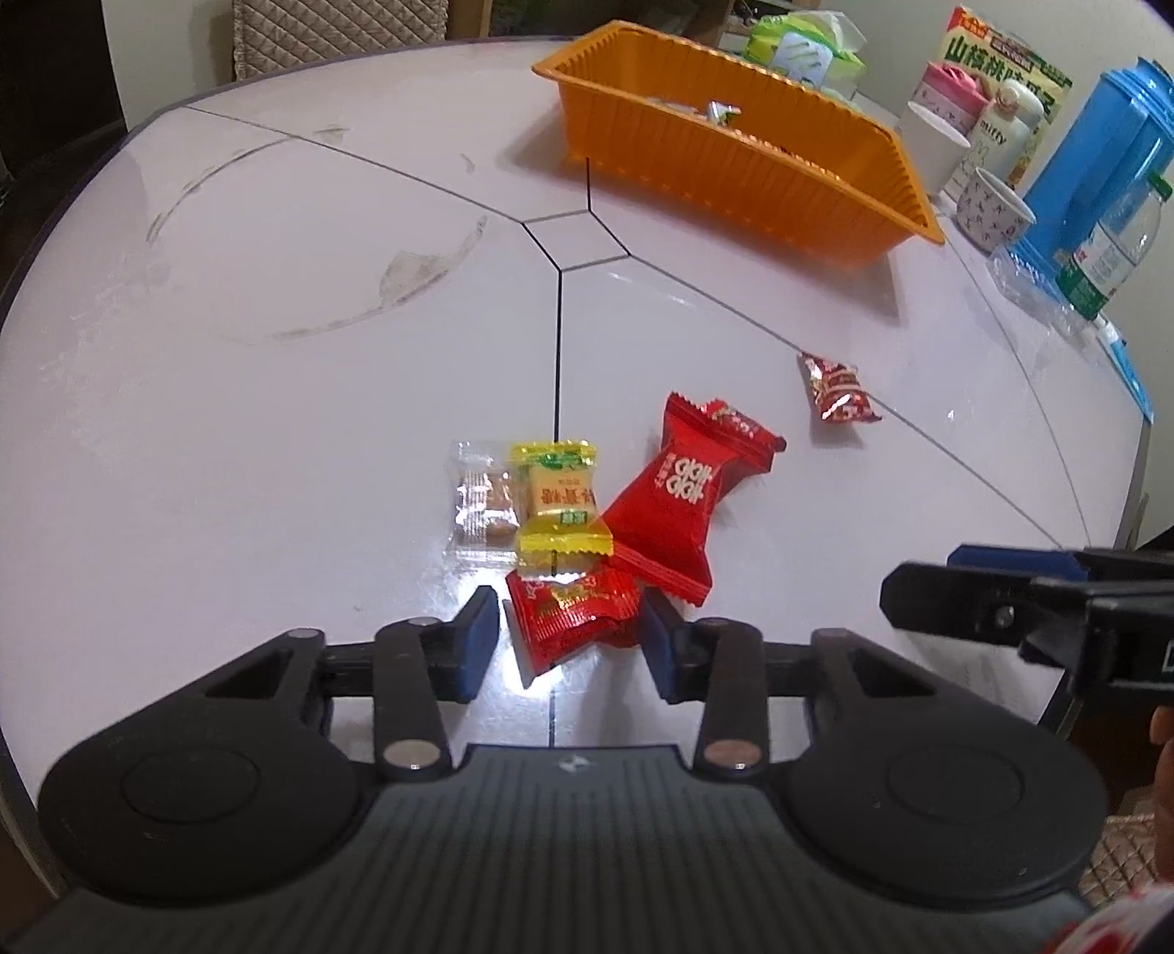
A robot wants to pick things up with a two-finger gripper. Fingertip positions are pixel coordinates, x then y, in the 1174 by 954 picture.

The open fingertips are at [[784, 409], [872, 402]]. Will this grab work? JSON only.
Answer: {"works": true}

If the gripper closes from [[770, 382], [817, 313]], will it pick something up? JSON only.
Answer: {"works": false, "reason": "slips"}

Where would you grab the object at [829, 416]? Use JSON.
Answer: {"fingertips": [[821, 340], [825, 460]]}

